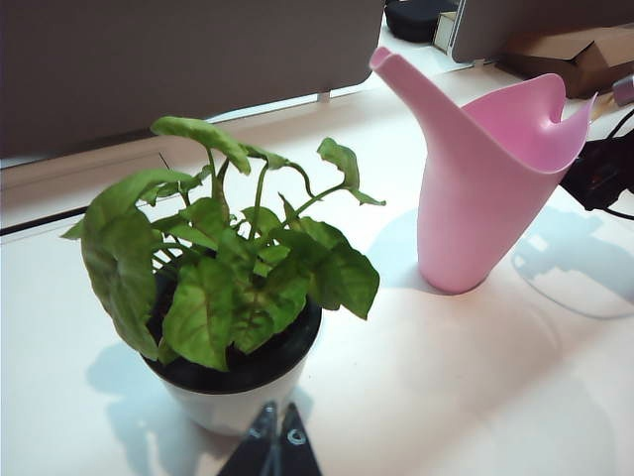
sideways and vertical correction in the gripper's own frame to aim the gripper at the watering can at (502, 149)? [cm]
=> 14.3 cm to the right, 2.9 cm down
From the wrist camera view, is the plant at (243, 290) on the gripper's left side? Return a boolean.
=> true
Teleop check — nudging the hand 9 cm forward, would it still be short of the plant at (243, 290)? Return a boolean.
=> true
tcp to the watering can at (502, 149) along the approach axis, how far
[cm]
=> 27.5 cm
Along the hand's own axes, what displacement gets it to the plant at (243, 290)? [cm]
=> 3.7 cm to the left, 6.5 cm down, 13.8 cm forward
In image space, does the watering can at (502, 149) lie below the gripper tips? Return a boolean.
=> false
